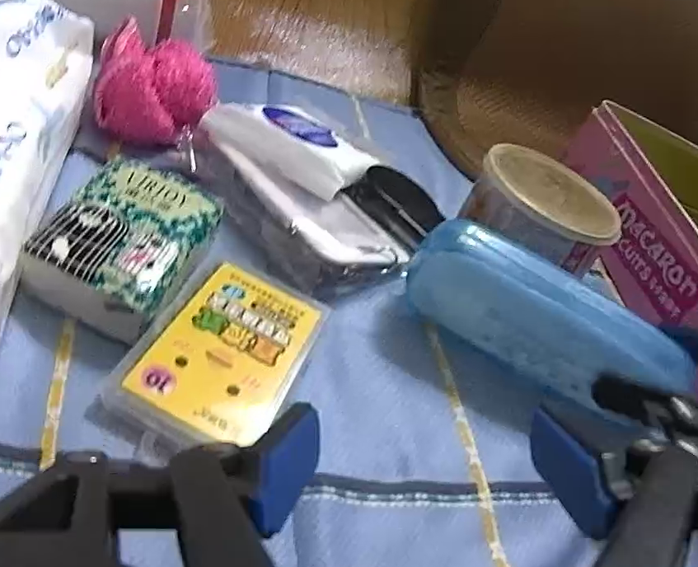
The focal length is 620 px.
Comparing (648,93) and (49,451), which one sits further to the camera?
(648,93)

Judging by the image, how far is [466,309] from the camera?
0.244 metres

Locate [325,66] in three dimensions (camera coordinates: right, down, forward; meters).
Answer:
(-0.022, -0.172, 0.465)

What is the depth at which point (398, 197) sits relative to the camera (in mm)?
318

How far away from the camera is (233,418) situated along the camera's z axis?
18.9 cm

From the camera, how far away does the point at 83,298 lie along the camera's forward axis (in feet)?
0.645

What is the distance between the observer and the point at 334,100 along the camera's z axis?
16.61 inches

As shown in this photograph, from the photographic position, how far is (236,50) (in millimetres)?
442

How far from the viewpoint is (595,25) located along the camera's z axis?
0.481 metres

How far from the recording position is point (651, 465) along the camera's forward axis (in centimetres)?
8.6

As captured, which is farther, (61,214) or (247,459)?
(61,214)

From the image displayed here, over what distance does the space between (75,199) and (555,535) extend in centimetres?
22.3

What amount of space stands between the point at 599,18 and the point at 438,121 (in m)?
0.187

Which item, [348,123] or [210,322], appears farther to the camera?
[348,123]

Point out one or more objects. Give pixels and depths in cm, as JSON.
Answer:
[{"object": "white wipes pack", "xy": [288, 137], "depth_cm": 28.5}, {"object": "yellow card packet", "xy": [222, 359], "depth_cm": 20.4}, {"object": "green patterned packet", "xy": [124, 236], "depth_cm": 21.1}, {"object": "pink fluffy ball", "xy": [156, 91], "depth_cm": 27.5}, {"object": "pink tin", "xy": [659, 260], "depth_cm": 33.6}]

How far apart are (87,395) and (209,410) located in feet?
0.138

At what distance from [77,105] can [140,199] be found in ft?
0.207

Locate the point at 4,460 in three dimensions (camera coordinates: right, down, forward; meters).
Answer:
(-0.105, 0.052, 0.157)
